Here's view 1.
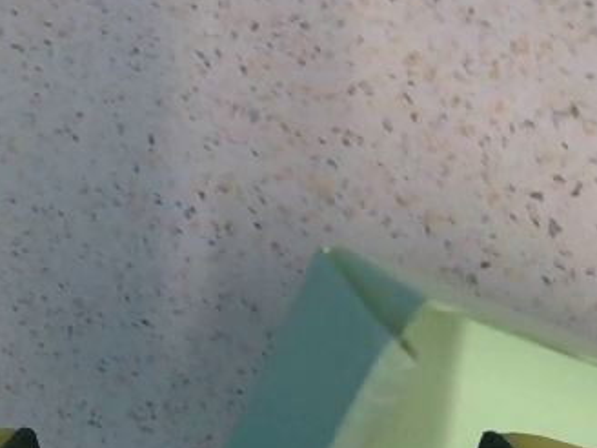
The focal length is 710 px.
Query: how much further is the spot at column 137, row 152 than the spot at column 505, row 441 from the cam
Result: 15.6 cm.
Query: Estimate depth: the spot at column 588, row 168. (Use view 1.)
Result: 19.4 cm.
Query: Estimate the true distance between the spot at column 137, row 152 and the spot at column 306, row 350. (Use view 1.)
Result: 14.3 cm.
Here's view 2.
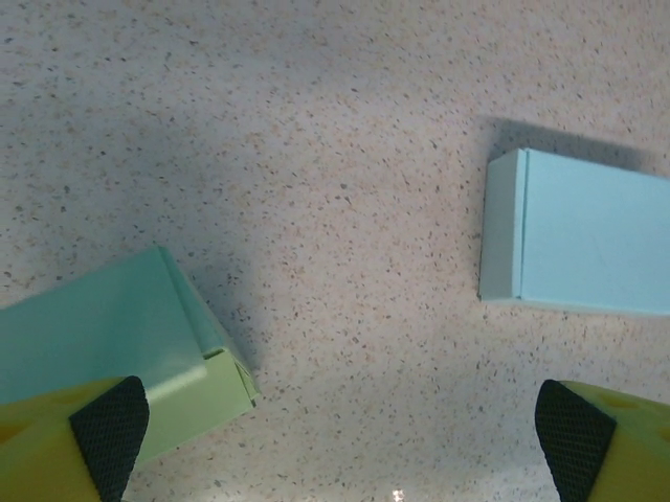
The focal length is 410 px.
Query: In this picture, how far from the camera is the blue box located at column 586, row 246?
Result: 28.0 cm.
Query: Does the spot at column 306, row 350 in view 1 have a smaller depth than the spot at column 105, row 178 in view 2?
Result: Yes.
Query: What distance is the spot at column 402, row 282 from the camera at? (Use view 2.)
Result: 29.0 cm.
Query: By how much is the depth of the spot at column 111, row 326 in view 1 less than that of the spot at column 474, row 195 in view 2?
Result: 5.1 cm.
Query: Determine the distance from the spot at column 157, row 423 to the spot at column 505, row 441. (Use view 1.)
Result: 19.1 cm.
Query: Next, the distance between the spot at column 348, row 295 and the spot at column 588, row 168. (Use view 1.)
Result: 10.9 cm.
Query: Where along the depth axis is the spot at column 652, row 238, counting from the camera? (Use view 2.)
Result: 29.5 cm.
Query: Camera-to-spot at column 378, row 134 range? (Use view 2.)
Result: 29.1 cm.
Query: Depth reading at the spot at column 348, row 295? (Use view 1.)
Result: 11.4 cm.
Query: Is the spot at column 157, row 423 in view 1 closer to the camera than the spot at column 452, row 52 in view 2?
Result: Yes.
